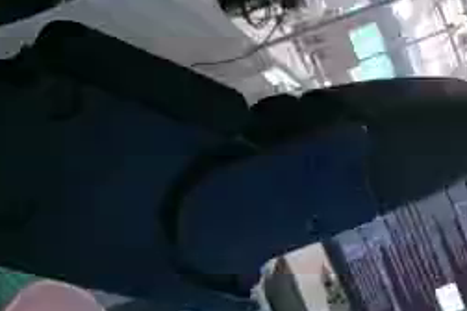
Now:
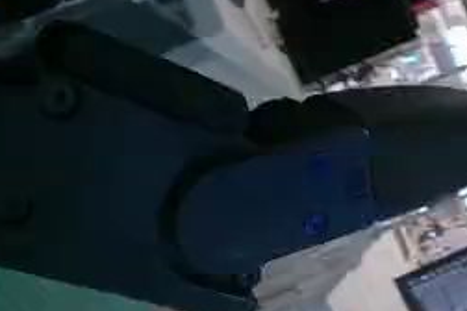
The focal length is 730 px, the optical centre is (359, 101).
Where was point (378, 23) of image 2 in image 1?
out of view
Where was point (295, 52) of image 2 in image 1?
out of view
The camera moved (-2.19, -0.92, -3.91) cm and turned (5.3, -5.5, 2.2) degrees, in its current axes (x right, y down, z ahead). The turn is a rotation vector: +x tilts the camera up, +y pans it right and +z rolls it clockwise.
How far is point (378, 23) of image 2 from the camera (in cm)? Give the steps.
Match in image 1: out of view, so can't triangulate
Estimated depth ≈ 195.3 cm
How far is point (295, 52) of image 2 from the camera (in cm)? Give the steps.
Match in image 1: out of view, so can't triangulate
Estimated depth ≈ 196.7 cm
